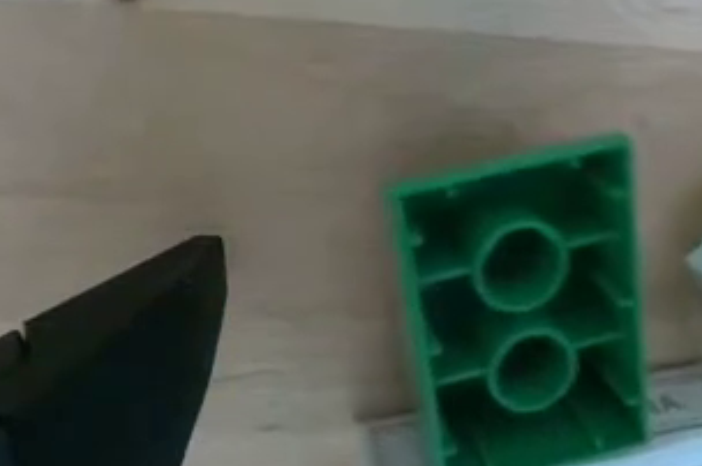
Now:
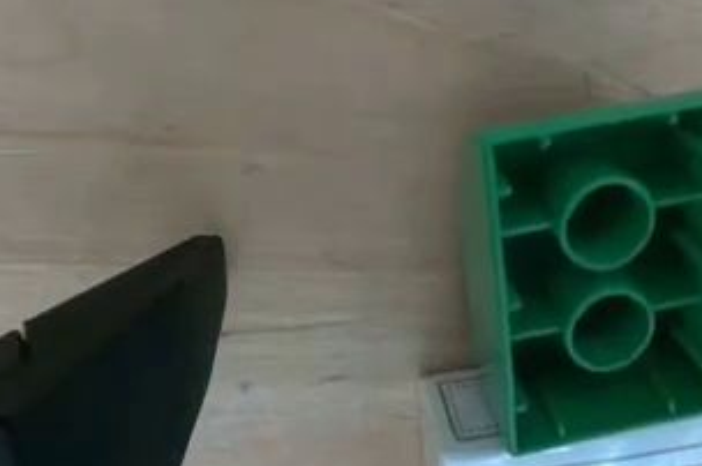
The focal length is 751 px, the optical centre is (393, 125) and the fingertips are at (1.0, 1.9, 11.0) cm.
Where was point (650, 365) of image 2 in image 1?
[574, 403]
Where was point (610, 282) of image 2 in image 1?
[529, 323]
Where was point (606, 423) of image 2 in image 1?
[535, 463]
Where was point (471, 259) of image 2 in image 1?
[396, 306]
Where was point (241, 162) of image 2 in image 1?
[171, 217]
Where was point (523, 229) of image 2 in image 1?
[441, 275]
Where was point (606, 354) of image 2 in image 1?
[529, 394]
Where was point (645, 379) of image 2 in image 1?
[571, 417]
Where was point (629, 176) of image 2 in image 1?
[539, 220]
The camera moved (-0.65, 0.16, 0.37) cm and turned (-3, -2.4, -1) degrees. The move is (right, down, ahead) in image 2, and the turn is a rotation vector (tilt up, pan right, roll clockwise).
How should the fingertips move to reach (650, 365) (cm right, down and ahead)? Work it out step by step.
In image 1: (574, 403)
Lens distortion: small
Corrected for the turn = (574, 403) rotated by (3, 2.4, 1) degrees = (600, 365)
Shift in x = 600 − 650 = -50 px
Pixels from centre = 600 − 393 = 207 px
Depth = (focal length × move right − pixels from centre × move ahead) ÷ shift = (751 × (-0.65) − 207 × 0.37) ÷ (-50) = (-488.15 − 76.59) ÷ (-50) = -564.74 ÷ (-50) = 11.3 cm
Right of the camera = (x − centre x) × depth ÷ focal length = (650 − 393) × 11.3 ÷ 751 = 3.9 cm
Down from the camera = (y − centre y) × depth ÷ focal length = (365 − 125) × 11.3 ÷ 751 = 3.6 cm
Offset = (right, down, depth) − fingertips = (3.9, 3.6, 11.3) − (1.0, 1.9, 11.0) = (2.9, 1.7, 0.3) cm
If I closed now, would that point be between the fingertips? maybe
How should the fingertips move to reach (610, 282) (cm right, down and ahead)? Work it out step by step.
In image 1: (529, 323)
Lens distortion: small
Corrected for the turn = (529, 323) rotated by (3, 2.4, 1) degrees = (557, 286)
Shift in x = 557 − 610 = -53 px
Pixels from centre = 557 − 393 = 164 px
Depth = (focal length × move right − pixels from centre × move ahead) ÷ shift = (751 × (-0.65) − 164 × 0.37) ÷ (-53) = (-488.15 − 60.68) ÷ (-53) = -548.83 ÷ (-53) = 10.4 cm
Right of the camera = (x − centre x) × depth ÷ focal length = (610 − 393) × 10.4 ÷ 751 = 3.0 cm
Down from the camera = (y − centre y) × depth ÷ focal length = (282 − 125) × 10.4 ÷ 751 = 2.2 cm
Offset = (right, down, depth) − fingertips = (3.0, 2.2, 10.4) − (1.0, 1.9, 11.0) = (2.0, 0.3, -0.6) cm
If I closed now, would that point be between the fingertips? maybe
